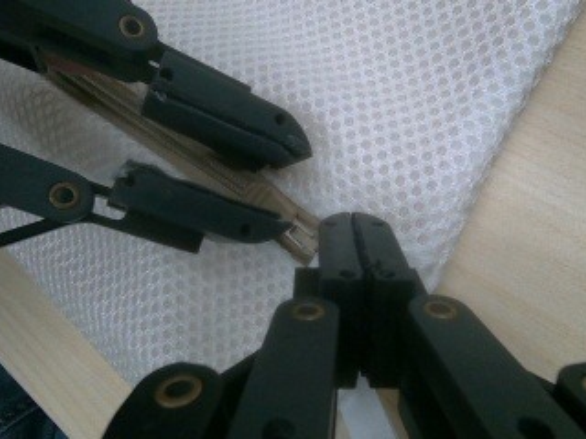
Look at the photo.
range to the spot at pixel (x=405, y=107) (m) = 0.115
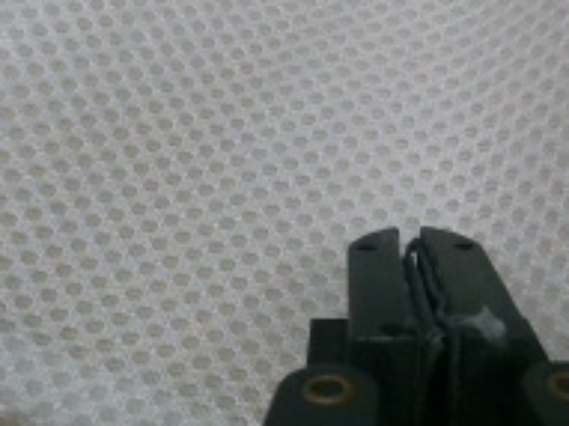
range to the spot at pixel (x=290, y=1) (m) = 0.174
